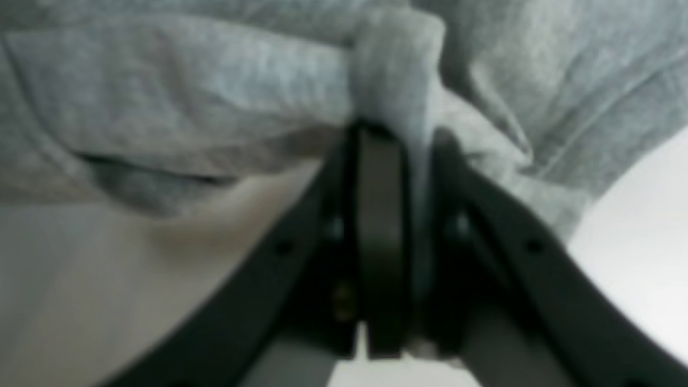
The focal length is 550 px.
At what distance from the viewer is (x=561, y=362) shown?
61 millimetres

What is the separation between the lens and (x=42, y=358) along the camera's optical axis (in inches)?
7.22

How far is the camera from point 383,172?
0.098 m

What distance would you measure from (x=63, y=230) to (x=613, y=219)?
18.7 centimetres

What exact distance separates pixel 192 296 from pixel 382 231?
0.357 feet

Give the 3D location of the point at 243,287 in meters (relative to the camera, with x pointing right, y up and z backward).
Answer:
(-0.013, -0.013, -0.077)

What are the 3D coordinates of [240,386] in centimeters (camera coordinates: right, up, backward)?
(-1.1, -2.1, -6.2)

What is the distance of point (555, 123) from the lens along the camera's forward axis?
15.5 centimetres

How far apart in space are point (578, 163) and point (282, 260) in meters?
0.110

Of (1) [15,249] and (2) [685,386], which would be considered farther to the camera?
(1) [15,249]

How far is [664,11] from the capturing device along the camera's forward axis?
0.496ft

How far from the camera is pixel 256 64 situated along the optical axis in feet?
0.391

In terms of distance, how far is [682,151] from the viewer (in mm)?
192

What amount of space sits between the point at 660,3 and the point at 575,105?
0.039 m

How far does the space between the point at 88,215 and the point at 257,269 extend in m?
0.122

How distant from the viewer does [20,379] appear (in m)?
0.183

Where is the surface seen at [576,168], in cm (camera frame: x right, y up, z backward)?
(7.0, 0.8, -15.7)

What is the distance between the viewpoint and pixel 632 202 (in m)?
0.192

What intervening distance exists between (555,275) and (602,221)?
5.28 inches
